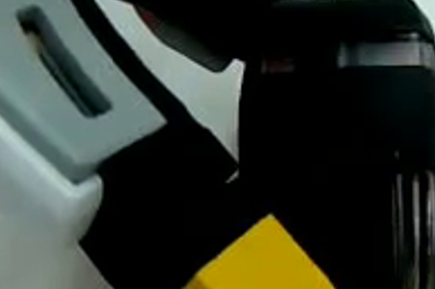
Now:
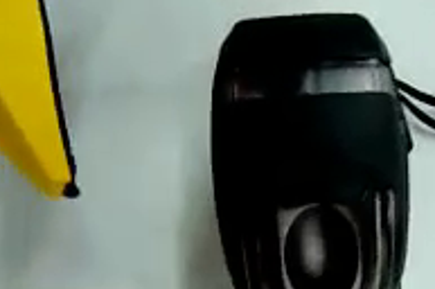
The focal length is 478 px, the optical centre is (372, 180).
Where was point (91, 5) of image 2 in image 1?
hidden
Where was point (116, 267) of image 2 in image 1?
hidden
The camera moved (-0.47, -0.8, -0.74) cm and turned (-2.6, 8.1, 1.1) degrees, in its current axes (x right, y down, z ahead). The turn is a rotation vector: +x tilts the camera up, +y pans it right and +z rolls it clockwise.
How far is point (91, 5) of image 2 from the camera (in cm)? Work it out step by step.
Match in image 1: hidden, so can't triangulate
Estimated depth ≈ 25.3 cm
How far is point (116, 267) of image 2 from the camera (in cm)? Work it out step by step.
Match in image 1: hidden, so can't triangulate
Estimated depth ≈ 15.4 cm
